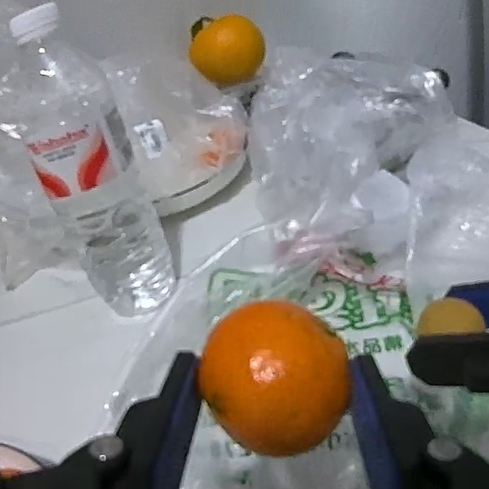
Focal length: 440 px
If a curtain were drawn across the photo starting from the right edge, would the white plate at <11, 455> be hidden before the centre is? No.
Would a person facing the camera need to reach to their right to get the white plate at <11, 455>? Yes.
